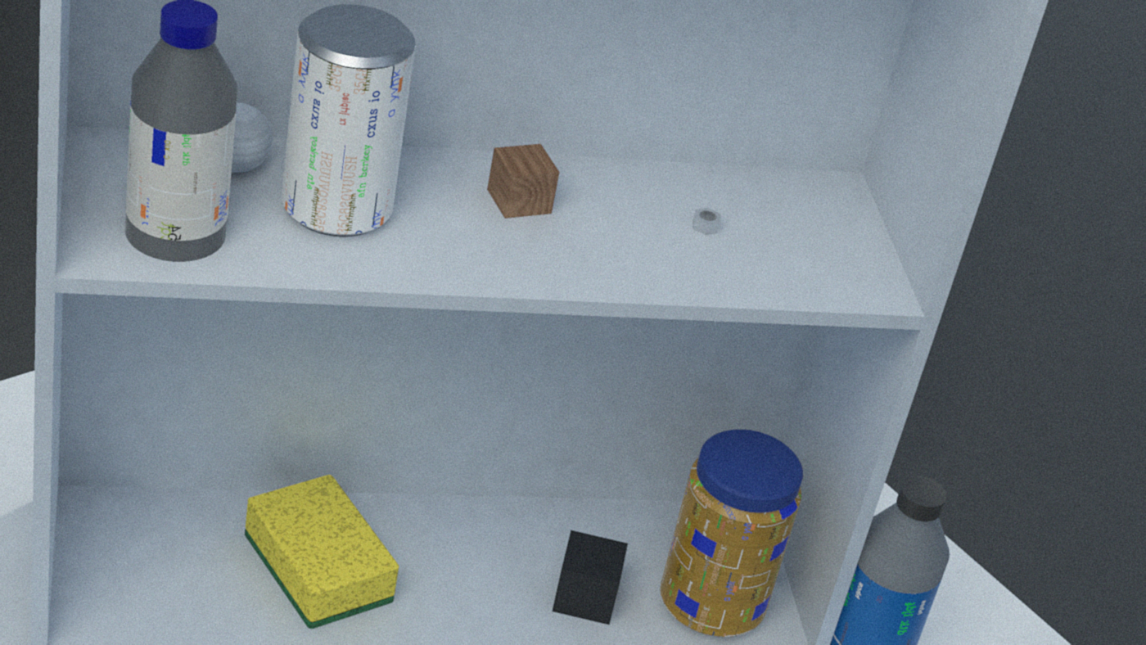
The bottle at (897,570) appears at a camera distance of five feet.
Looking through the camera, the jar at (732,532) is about five feet away.
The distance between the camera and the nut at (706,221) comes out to four feet.
